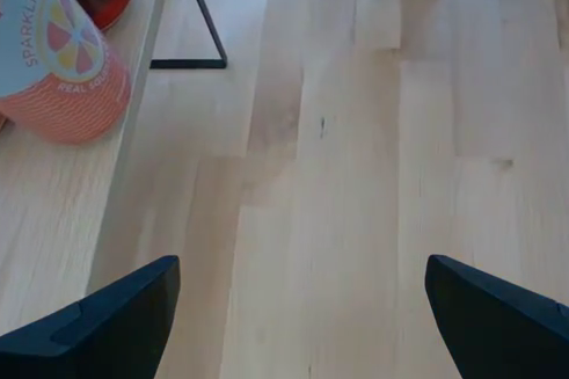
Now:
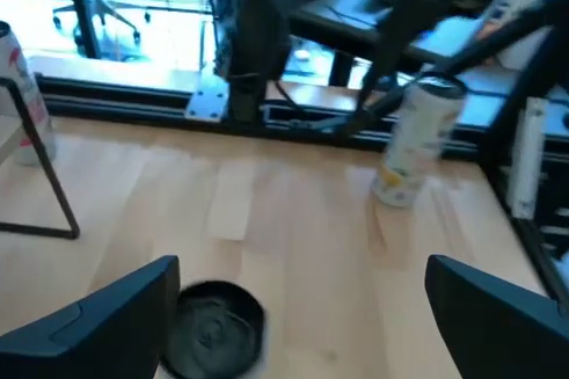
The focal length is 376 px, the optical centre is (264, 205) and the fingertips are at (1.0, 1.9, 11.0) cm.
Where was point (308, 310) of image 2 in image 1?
[480, 119]
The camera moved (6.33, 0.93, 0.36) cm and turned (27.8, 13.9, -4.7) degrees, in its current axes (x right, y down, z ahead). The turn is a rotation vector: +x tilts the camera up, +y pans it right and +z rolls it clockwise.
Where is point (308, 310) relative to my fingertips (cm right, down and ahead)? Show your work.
In image 1: (480, 119)
Lens distortion: small
With the camera's turn undone = (480, 119) rotated by (-27.8, -13.9, 4.7) degrees = (372, 318)
Disparity in x = 372 - 308 = 64 px
Pixels from centre = 372 - 264 = 108 px
Depth = (focal length * move right - pixels from centre * move ahead) / disparity = (376 * 6.33 - 108 * 0.36) / 64 = (2380.08 - 38.88) / 64 = 2341.2 / 64 = 36.6 cm
Right of the camera = (x - centre x) * depth / focal length = (308 - 264) * 36.6 / 376 = 4.3 cm
Down from the camera = (y - centre y) * depth / focal length = (310 - 205) * 36.6 / 376 = 10.2 cm
Offset = (right, down, depth) - fingertips = (4.3, 10.2, 36.6) - (1.0, 1.9, 11.0) = (3.3, 8.3, 25.6) cm
Between the fingers? no
